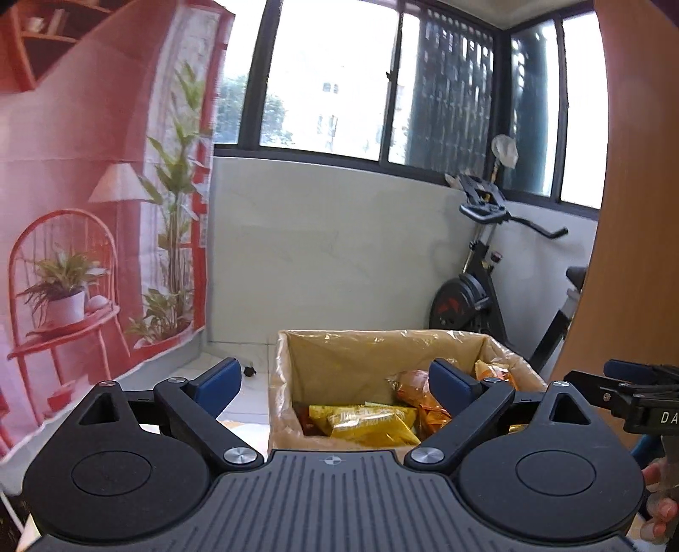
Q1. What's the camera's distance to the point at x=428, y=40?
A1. 1474 millimetres, roughly.

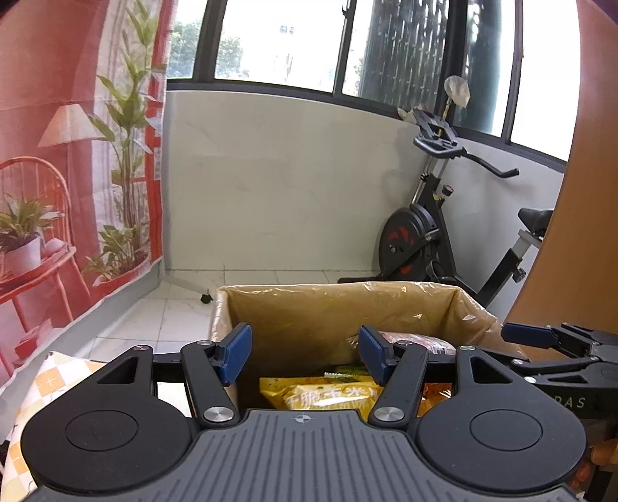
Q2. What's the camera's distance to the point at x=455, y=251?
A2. 1420 millimetres, roughly.

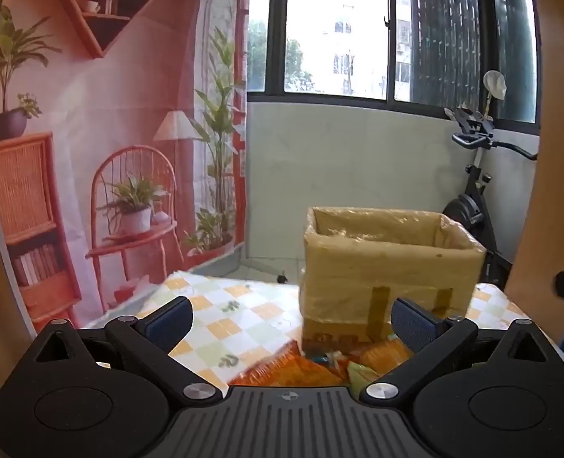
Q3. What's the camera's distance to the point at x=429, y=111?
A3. 1691 millimetres, roughly.

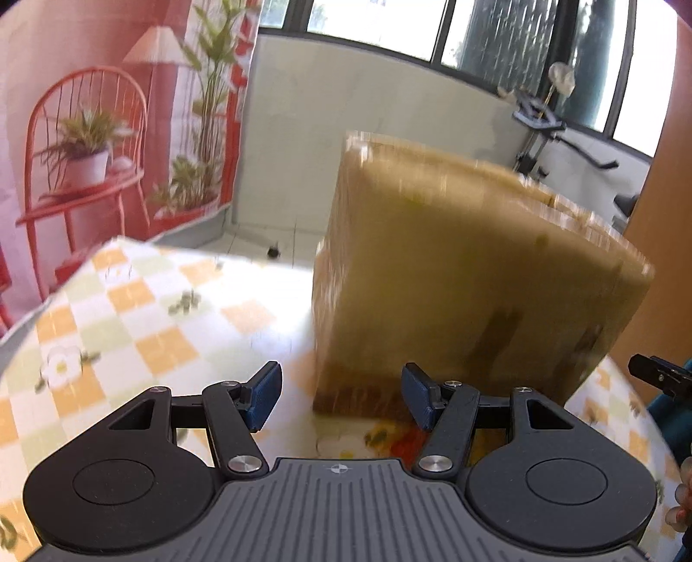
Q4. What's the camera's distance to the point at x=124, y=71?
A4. 561 millimetres, roughly.

